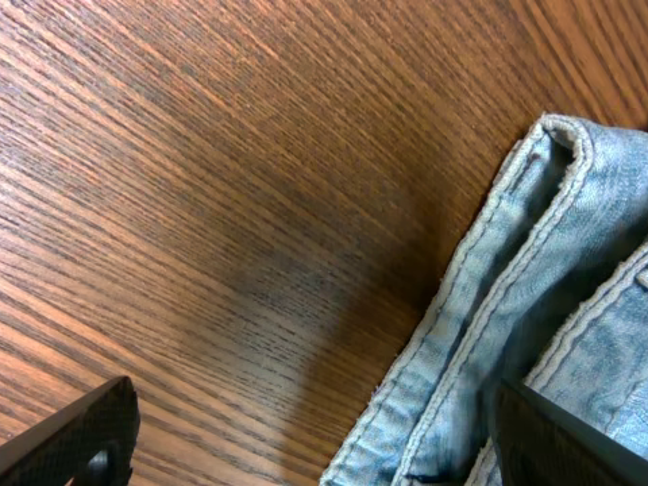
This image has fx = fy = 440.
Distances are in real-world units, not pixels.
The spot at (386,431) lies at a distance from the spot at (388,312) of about 1.6in.
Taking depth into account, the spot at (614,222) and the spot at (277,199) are 3.1in apart.
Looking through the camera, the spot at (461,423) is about 5.0in away.
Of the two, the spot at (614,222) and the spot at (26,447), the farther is the spot at (614,222).
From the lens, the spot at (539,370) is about 4.0in away.
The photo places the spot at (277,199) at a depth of 4.1in.
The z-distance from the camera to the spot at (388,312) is 4.9in.
